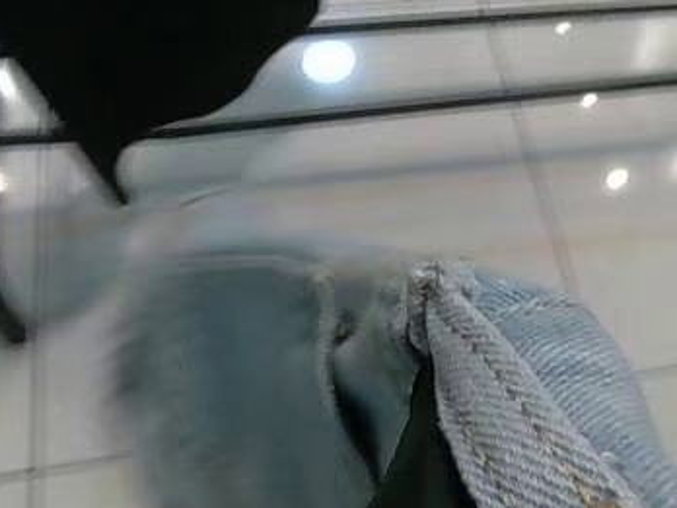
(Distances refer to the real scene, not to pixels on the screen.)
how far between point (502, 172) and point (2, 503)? 24.9 in.
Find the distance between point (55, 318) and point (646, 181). 27.8 in.
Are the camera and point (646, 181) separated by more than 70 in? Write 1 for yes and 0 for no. 0
